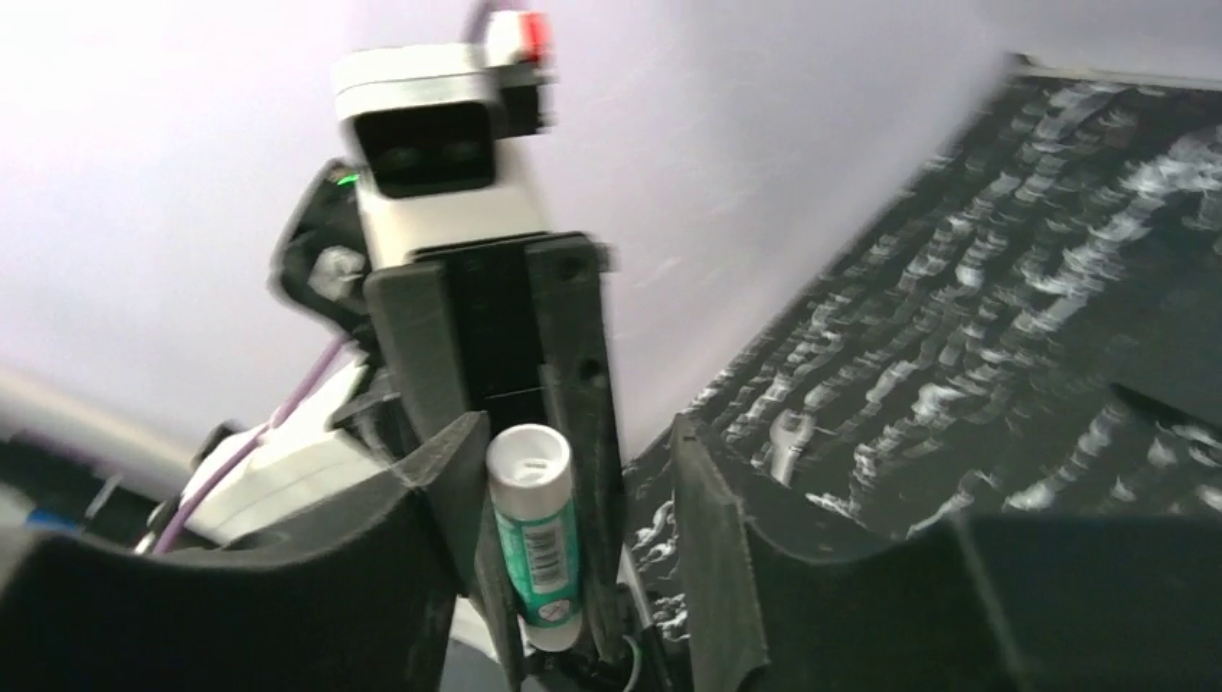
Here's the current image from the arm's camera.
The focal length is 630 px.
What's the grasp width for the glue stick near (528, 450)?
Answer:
Around 1.9 cm.
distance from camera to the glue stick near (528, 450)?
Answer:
Around 14.6 cm.
